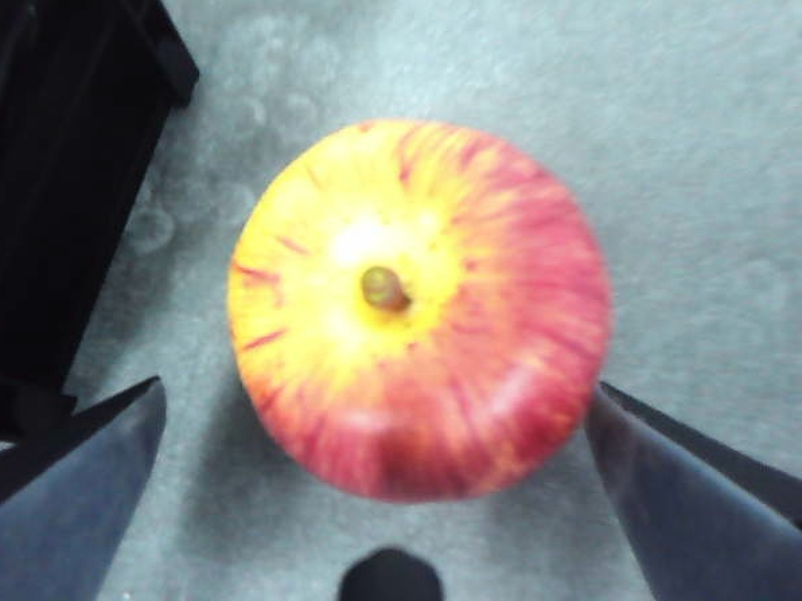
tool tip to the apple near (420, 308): 1.6 in
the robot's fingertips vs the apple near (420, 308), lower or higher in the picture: lower
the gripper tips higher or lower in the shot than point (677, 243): lower
